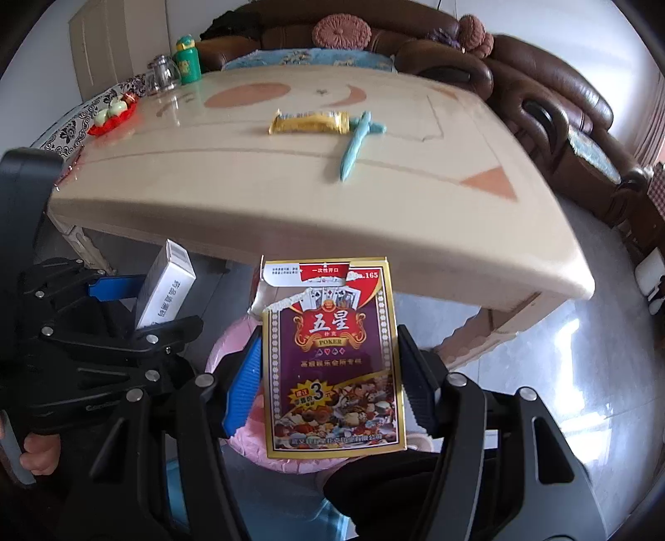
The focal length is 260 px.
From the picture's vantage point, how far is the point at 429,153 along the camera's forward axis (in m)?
0.322

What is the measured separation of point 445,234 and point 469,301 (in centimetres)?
12.1

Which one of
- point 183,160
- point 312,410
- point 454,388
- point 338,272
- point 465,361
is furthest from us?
point 465,361

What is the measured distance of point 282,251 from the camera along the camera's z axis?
268 mm

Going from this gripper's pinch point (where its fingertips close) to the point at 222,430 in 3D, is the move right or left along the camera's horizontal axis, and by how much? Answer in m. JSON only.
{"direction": "left", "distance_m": 0.035}

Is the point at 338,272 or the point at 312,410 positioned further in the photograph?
the point at 338,272

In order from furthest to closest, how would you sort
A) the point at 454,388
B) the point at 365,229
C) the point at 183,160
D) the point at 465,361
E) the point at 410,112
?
1. the point at 465,361
2. the point at 410,112
3. the point at 183,160
4. the point at 365,229
5. the point at 454,388

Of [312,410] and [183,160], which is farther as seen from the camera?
[183,160]

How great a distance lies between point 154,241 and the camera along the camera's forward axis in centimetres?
34.1

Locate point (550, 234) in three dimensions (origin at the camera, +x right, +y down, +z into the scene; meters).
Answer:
(0.290, -0.045, 0.248)

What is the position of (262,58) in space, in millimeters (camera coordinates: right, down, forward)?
(-383, -1147, 1007)

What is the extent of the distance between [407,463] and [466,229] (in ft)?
1.030

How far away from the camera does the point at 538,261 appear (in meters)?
0.220

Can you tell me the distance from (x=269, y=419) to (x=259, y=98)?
0.573 metres

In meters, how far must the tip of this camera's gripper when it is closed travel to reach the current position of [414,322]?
0.603

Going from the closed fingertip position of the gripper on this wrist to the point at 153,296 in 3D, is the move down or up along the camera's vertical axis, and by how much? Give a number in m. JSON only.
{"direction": "up", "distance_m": 0.021}

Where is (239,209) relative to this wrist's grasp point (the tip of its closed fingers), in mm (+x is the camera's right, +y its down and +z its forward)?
(-96, -95, 114)

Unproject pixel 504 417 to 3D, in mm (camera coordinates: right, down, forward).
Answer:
(58, 50, 61)

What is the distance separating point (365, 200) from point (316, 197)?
0.050 m

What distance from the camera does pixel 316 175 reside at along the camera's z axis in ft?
0.905

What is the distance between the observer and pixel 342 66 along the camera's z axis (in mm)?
667

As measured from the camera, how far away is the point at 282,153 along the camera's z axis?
0.303 meters

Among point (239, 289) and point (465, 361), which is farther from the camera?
point (239, 289)

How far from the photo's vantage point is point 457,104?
50.9 cm

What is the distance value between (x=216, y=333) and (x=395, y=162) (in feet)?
2.000

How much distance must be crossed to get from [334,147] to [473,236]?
0.206 m

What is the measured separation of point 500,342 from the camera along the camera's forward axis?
1.291ft
